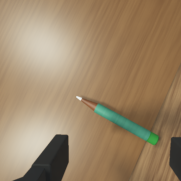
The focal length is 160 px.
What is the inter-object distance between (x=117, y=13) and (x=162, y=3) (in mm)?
47

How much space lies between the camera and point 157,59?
6.12 inches

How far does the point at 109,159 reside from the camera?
0.506ft

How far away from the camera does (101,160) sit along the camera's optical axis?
6.12 inches

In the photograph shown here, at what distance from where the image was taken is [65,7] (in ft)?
0.59

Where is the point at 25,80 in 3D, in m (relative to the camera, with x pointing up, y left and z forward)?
(0.011, 0.071, 0.181)

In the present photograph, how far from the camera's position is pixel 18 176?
0.17 m

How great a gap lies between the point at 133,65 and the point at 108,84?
0.105 ft

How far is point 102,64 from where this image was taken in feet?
0.54

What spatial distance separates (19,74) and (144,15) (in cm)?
15.0

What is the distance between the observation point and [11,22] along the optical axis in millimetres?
192

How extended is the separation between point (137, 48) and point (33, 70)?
11.4cm

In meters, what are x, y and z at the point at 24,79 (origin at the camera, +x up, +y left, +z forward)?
(0.012, 0.072, 0.181)

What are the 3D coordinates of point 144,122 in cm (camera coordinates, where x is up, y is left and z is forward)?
(-3.1, -5.2, 15.2)

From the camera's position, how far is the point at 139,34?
16.2cm

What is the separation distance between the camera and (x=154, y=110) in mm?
151
